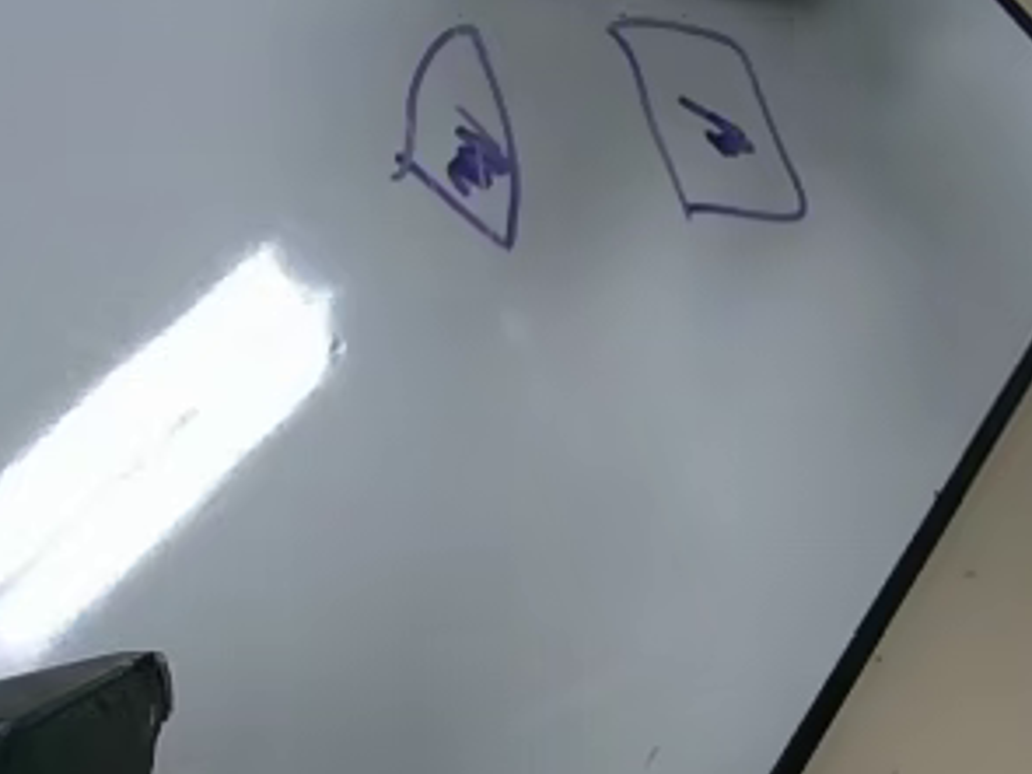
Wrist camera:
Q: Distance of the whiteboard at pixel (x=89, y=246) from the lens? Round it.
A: 19 cm
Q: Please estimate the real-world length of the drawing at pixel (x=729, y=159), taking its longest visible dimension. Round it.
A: 4 cm
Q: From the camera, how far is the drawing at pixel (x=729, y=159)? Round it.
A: 25 cm
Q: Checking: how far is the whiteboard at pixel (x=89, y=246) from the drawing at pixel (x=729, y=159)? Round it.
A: 12 cm
